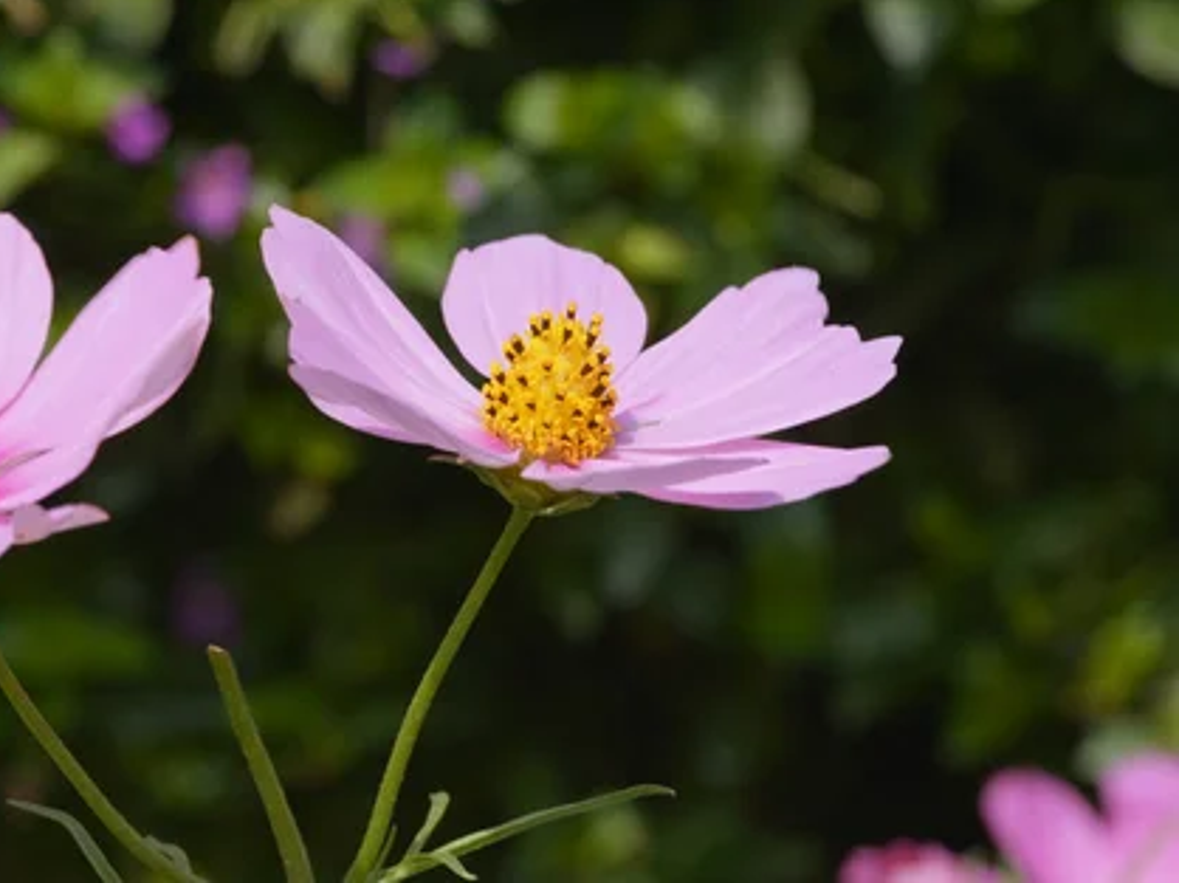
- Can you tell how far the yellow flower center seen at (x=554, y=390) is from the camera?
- Roughly 37.2 centimetres
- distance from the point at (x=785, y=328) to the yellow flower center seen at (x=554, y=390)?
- Roughly 2.6 centimetres
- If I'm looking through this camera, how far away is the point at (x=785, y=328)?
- Roughly 36.6 centimetres
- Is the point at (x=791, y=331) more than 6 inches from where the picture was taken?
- Yep
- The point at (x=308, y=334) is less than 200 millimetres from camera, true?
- Nope
